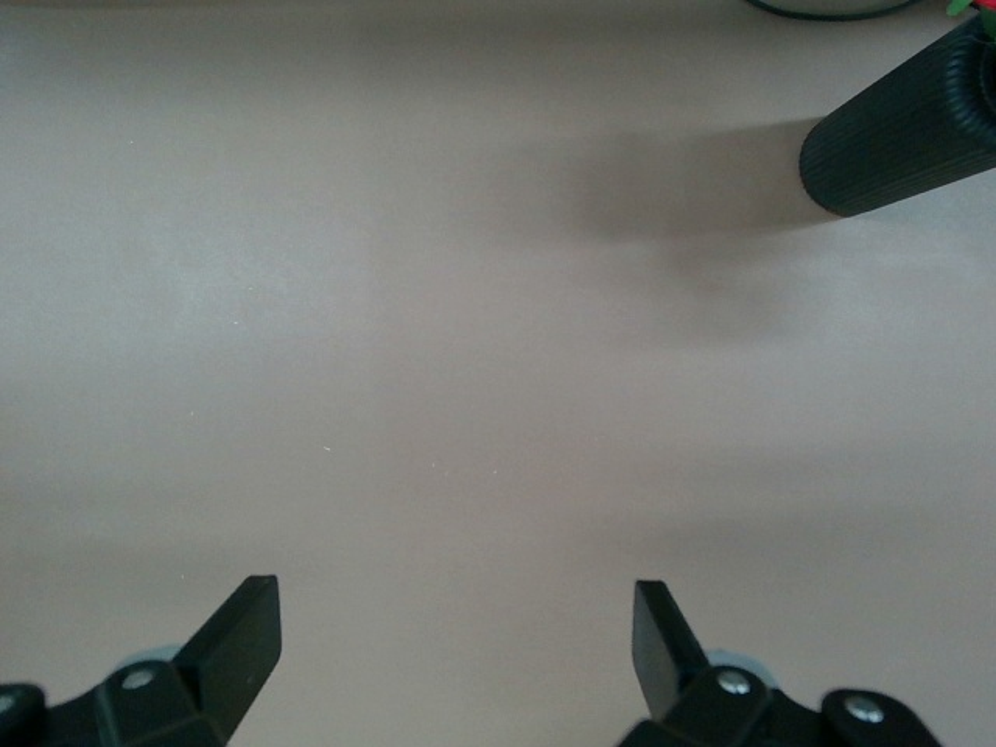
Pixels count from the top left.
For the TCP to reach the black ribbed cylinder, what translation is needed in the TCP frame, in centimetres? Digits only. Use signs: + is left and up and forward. [-29.7, +19.7, +26.4]
